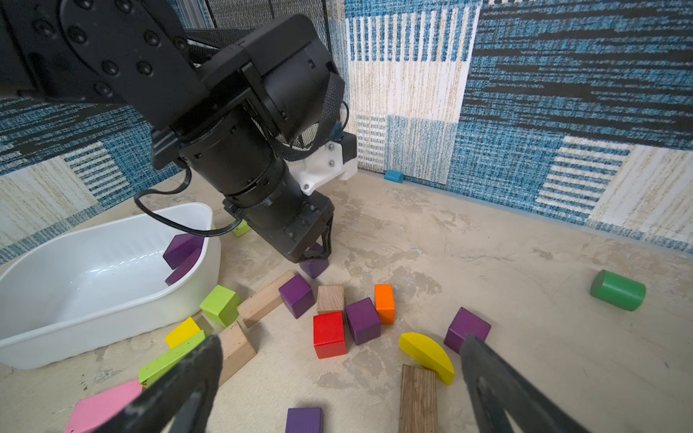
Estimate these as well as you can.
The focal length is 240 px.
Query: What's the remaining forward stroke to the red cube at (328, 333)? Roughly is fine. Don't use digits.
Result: Eleven centimetres
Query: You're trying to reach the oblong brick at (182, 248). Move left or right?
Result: Left
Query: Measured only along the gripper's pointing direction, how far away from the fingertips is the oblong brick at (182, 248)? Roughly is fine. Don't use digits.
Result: Twenty-three centimetres
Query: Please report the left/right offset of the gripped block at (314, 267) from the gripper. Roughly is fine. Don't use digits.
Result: Four centimetres left
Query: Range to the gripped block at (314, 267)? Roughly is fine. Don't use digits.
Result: Thirty-two centimetres
